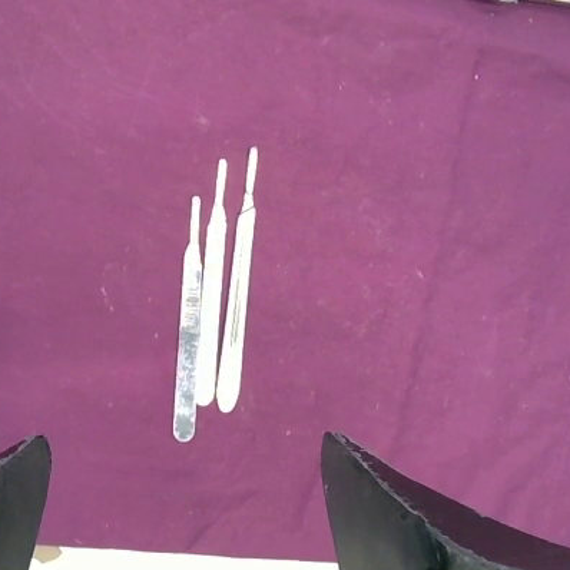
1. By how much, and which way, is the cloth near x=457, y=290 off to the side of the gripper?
Around 14.4cm right.
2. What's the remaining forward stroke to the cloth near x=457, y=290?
The cloth near x=457, y=290 is 15.1cm ahead.
